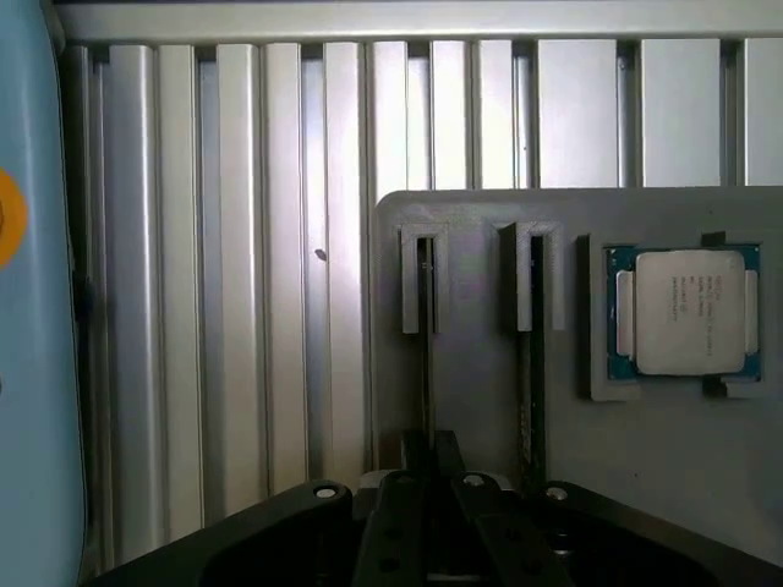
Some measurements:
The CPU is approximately 0.052 m in width.
